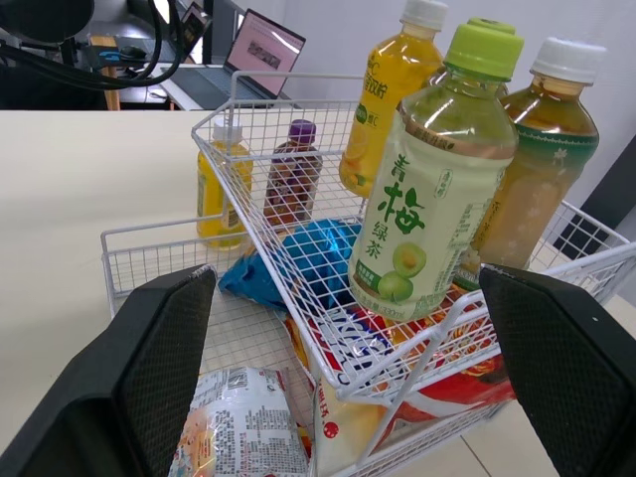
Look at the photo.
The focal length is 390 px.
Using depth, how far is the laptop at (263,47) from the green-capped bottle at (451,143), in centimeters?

Looks like 121.0 centimeters.

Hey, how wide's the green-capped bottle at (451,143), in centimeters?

The green-capped bottle at (451,143): about 5.5 centimeters.

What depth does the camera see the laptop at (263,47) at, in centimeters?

The depth is 120.9 centimeters.

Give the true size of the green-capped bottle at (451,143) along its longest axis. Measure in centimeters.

Best guess, 14.4 centimeters.

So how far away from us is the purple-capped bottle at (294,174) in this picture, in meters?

Close to 0.430 meters.

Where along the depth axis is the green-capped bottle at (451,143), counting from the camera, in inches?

Maybe 6.5 inches.

